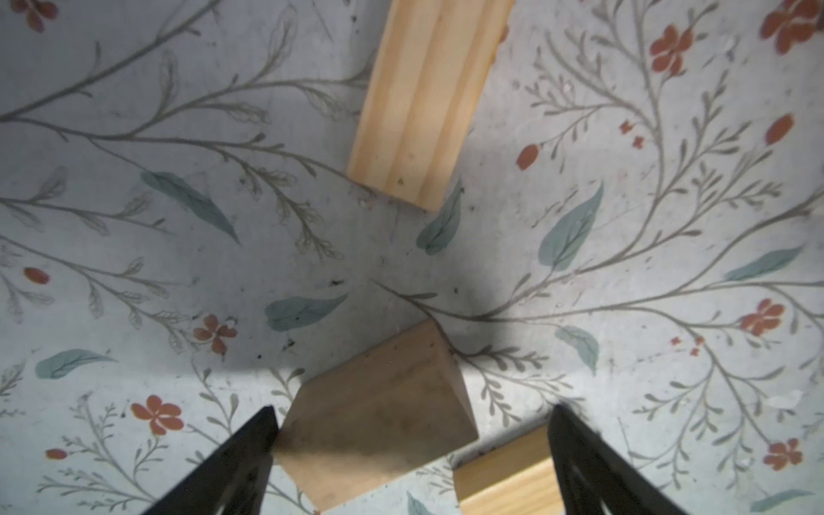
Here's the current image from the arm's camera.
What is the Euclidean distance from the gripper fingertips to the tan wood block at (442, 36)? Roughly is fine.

11 centimetres

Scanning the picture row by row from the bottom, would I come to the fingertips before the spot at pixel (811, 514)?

no

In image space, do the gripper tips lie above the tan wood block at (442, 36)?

no

